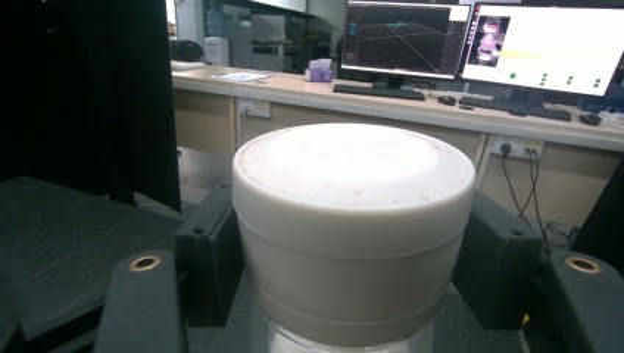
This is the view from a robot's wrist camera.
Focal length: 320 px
> Depth to the spot at pixel 420,19, please.
1.55 m
> Depth to the spot at pixel 22,18, please.
1.14 m
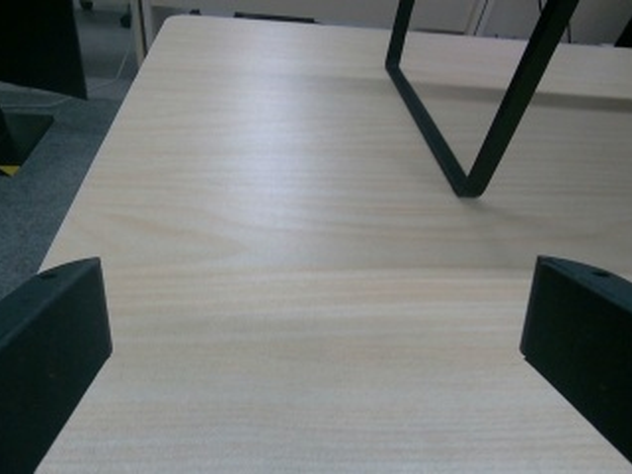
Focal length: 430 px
> Depth to the spot at pixel 607,218, please.
0.32 m
> Depth to the spot at pixel 447,186, please.
0.32 m
